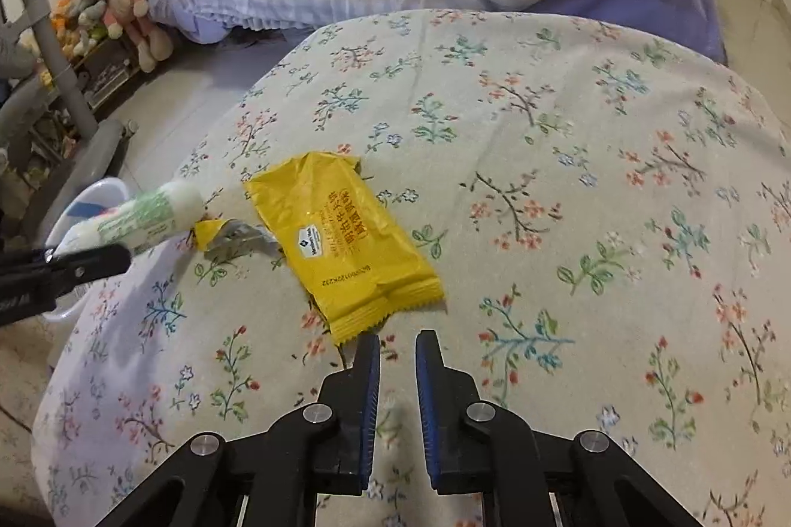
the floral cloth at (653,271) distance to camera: 15.4 cm
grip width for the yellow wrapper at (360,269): 5.8 cm
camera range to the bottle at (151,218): 19.1 cm
